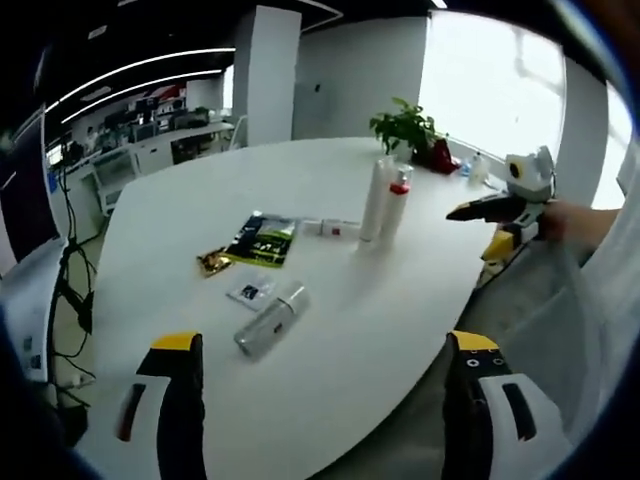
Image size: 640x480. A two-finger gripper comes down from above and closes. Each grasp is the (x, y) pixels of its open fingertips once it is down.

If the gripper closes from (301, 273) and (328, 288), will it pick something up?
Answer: No

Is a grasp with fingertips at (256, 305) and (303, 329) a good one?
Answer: Yes

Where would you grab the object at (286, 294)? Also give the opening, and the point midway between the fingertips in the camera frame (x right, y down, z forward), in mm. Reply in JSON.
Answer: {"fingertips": [[258, 307], [295, 333]], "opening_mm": 67, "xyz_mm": [-64, 108, 265]}

